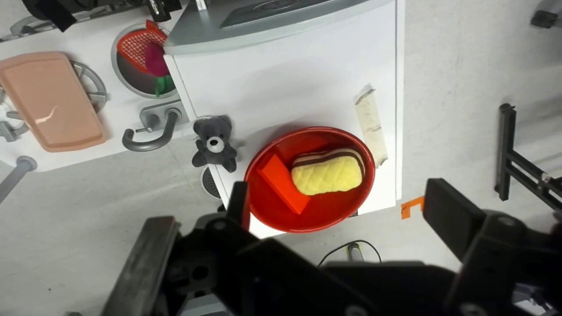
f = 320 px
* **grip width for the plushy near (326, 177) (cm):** 4.9
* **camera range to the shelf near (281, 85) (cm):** 37.1
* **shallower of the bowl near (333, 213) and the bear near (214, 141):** bear
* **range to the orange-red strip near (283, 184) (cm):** 40.9
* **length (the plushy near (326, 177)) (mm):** 88
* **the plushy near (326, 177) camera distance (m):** 0.379
